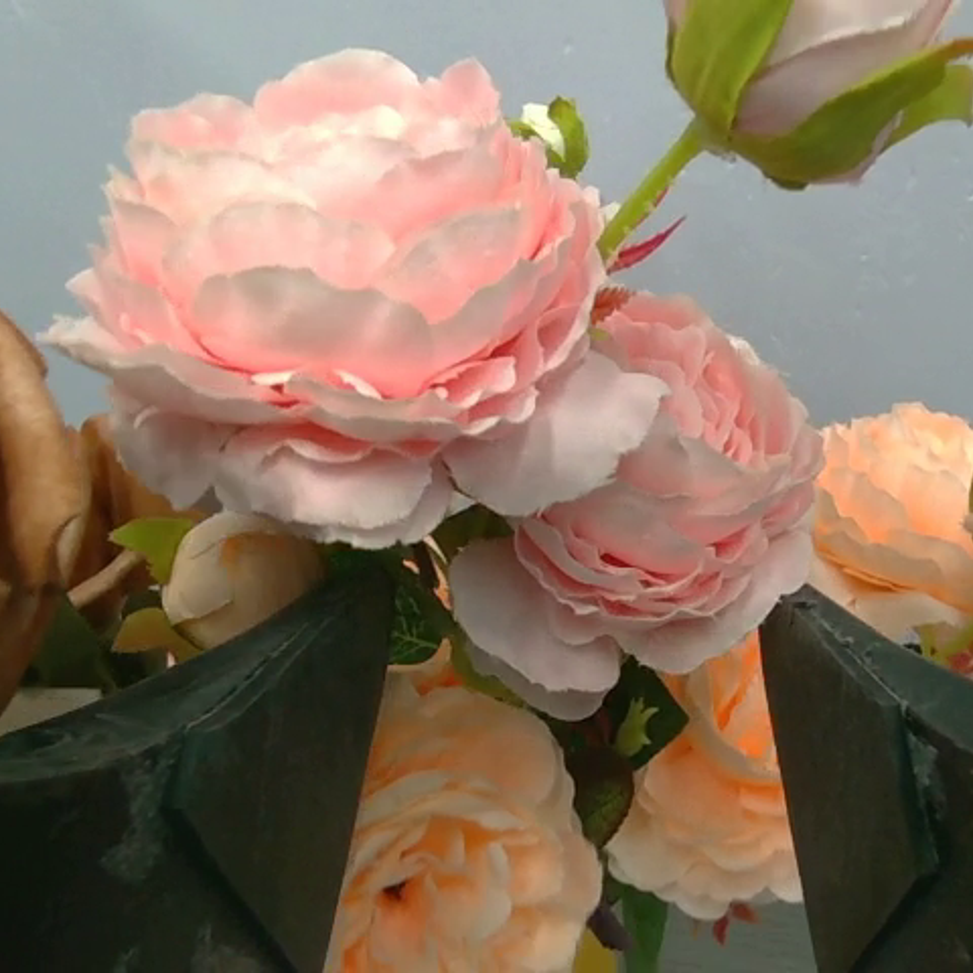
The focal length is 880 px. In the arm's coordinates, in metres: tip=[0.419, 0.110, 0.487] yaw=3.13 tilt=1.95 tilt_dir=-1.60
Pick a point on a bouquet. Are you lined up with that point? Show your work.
Bouquet: at (497, 426)
Where the gripper would land if lowered vertically: (579, 766)
Error right in the image ≈ -0.006 m
Error up in the image ≈ -0.037 m, ignoring height (the point only appears above the landing spot because of the viewpoint)
Image right, in the arm's axes = (cos(yaw), sin(yaw)) = (cos(3.13), sin(3.13)) = (-1.000, 0.012)
Image up, in the arm's axes = (-sin(yaw), cos(yaw)) = (-0.012, -1.000)
Move = error right × image right + error up × image up = -0.006 × (-1.000, 0.012) + (-0.037) × (-0.012, -1.000) = (0.006, 0.037) m
Goal = tip + move = (0.419, 0.110) + (0.006, 0.037) = (0.425, 0.147) m
Distance to move = √(0.006² + 0.037²) = 0.037 m
Lined up (within 0.02 m)? 0.037 ≥ 0.02, so no
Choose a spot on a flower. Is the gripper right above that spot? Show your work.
Flower: at (335, 292)
Where the gripper would land if lowered vertically: (579, 766)
Error right in the image ≈ -0.023 m
Error up in the image ≈ -0.031 m, ignoring height (the point only appears above the landing spot because of the viewpoint)
Image right, in the arm's axes = (cos(yaw), sin(yaw)) = (cos(3.13), sin(3.13)) = (-1.000, 0.012)
Image up, in the arm's axes = (-sin(yaw), cos(yaw)) = (-0.012, -1.000)
Move = error right × image right + error up × image up = -0.023 × (-1.000, 0.012) + (-0.031) × (-0.012, -1.000) = (0.023, 0.031) m
Goal = tip + move = (0.419, 0.110) + (0.023, 0.031) = (0.442, 0.141) m
Distance to move = √(0.023² + 0.031²) = 0.039 m
Lined up (within 0.02 m)? 0.039 ≥ 0.02, so no
